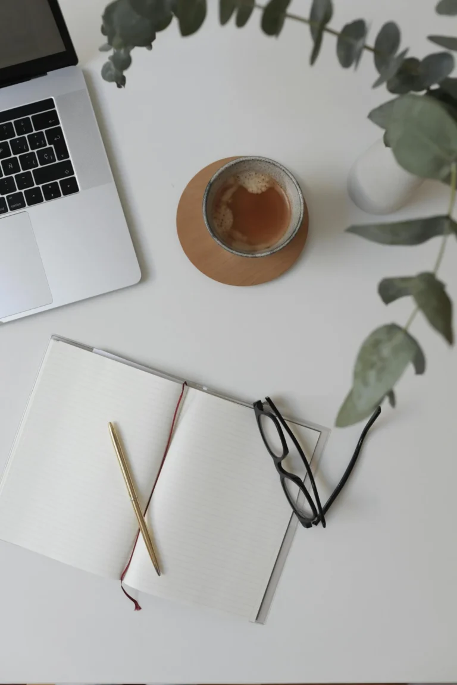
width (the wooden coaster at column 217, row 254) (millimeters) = 121
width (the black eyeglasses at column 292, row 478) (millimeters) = 139
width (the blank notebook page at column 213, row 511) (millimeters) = 136
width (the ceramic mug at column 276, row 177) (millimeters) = 91
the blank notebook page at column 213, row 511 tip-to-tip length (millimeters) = 201
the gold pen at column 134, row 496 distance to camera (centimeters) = 73.3
